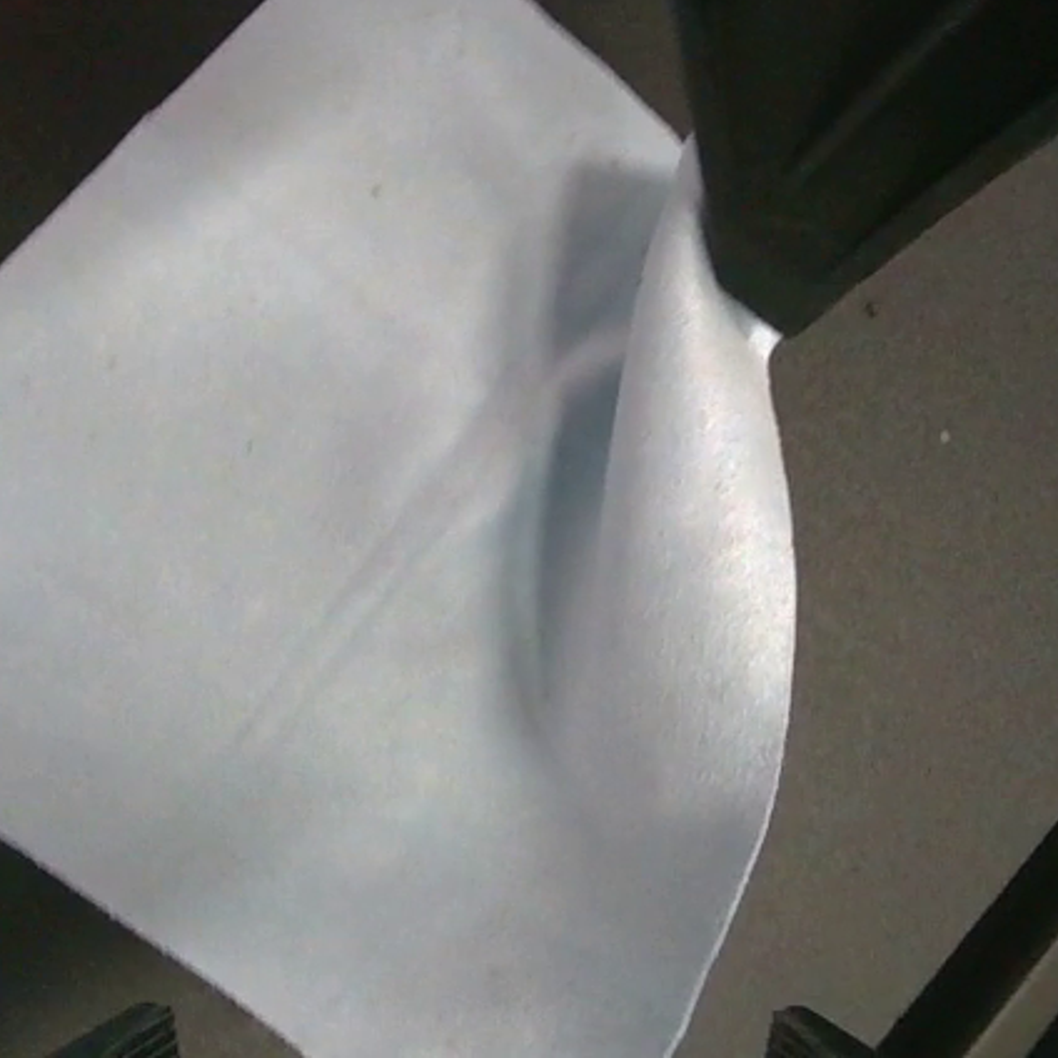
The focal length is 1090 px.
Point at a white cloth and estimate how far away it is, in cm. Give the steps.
Position in the image: (273, 570)
Opposite edges: (38, 231), (734, 901)
Size in the image = √((734 − 38)² + (901 − 231)²) = 966 px
Physical size ≈ 13.0 cm
Distance = focal length × physical size / size in the image = 1090 × 13.0 / 966 = 14.7 cm
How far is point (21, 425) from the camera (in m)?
0.14
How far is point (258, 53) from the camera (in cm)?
15.6
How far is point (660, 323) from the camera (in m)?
0.14
